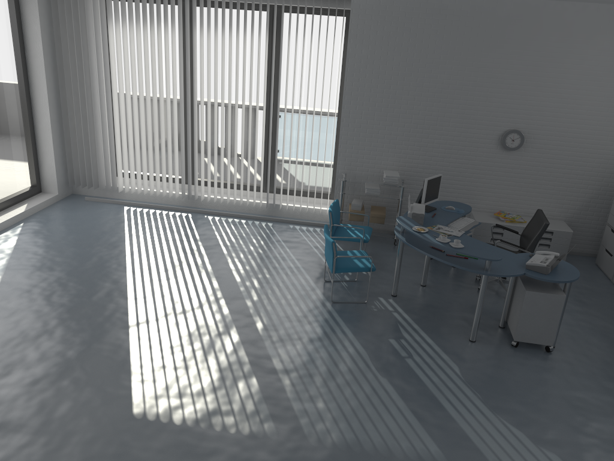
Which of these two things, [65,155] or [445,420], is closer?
[445,420]

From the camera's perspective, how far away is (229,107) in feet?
24.6

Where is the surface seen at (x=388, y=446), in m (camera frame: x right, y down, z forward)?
(0.58, 1.53, 3.77)

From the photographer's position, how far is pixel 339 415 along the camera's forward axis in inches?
159

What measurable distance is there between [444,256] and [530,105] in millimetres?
2974

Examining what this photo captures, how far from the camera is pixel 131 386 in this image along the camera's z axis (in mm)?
4183

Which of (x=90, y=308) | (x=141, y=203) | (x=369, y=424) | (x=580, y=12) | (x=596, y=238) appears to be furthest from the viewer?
(x=141, y=203)

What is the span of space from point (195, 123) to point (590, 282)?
567cm

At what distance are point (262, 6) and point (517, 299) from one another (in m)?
5.10

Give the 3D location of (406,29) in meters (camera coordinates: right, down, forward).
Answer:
(1.26, -2.54, 6.73)

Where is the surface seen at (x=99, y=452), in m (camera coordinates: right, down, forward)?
(-1.38, 1.48, 3.54)

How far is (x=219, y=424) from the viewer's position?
386 cm

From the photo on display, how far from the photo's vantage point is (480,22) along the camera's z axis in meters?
6.58

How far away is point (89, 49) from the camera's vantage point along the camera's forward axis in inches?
292

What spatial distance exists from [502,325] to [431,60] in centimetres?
346

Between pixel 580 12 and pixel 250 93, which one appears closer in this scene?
pixel 580 12

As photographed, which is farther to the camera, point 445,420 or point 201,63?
point 201,63

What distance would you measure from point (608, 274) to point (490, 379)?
3.19 meters

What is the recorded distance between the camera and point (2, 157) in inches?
285

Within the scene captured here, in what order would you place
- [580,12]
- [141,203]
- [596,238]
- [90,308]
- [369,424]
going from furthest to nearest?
[141,203], [596,238], [580,12], [90,308], [369,424]

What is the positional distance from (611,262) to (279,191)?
466 cm

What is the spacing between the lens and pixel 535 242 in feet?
18.9

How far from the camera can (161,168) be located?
334 inches
